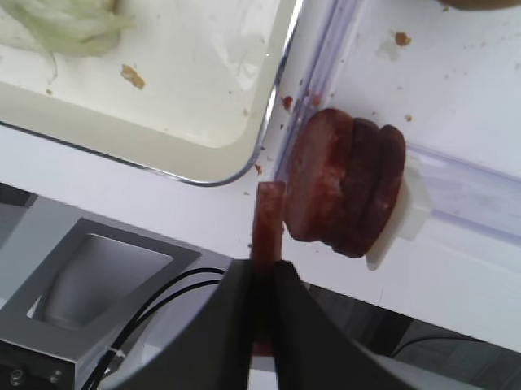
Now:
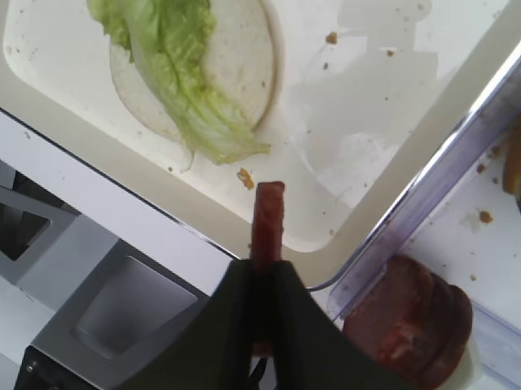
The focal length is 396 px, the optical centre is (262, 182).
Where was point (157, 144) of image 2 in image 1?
[23, 65]
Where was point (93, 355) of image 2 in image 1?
[56, 331]
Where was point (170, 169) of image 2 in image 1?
[49, 92]
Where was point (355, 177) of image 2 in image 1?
[248, 35]
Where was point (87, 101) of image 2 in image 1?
out of view
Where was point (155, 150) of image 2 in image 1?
[24, 74]
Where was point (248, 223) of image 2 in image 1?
[155, 130]
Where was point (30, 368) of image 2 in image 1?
out of view
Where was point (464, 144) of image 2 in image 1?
out of view
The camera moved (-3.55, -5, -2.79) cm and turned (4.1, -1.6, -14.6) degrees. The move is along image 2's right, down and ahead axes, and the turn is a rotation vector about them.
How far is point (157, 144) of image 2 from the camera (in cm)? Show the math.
Same point in image 1: (23, 65)
Lens distortion: small
Corrected for the turn = (23, 65) rotated by (-4.1, 1.6, 14.6) degrees = (75, 44)
Shift in y = 44 - 144 = -100 px
Pixels from centre = 44 - 182 = -138 px
Depth = (focal length * move down - pixels from centre * move ahead) / shift = (396 * (-5) - (-138) * (-2.79)) / (-100) = (-1980 - 385.02) / (-100) = -2365.02 / (-100) = 23.7 cm
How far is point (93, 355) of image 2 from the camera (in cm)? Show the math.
Same point in image 1: (56, 331)
Lens distortion: small
Corrected for the turn = (56, 331) rotated by (-4.1, 1.6, 14.6) degrees = (30, 305)
Shift in x = 30 - 93 = -63 px
Pixels from centre = 30 - 262 = -232 px
Depth = (focal length * move right - pixels from centre * move ahead) / shift = (396 * (-3.55) - (-232) * (-2.79)) / (-63) = (-1405.8 - 647.28) / (-63) = -2053.08 / (-63) = 32.6 cm
